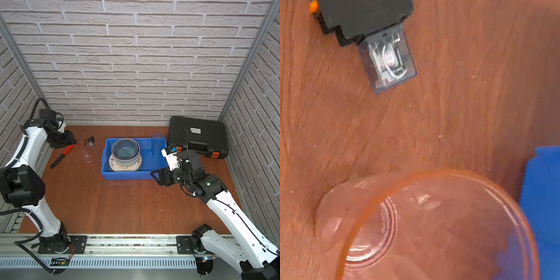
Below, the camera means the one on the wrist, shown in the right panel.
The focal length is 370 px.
Operator: what depth is the small black relay @ (x=370, y=16) at
Measure in centimetres.
Robot: 25.5
Operator: Tell me if pixel (x=539, y=111) is farther away than pixel (x=298, y=41).
Robot: yes
Operator: Pixel (x=444, y=51) — depth? Measure in centimetres.
Robot: 30.4
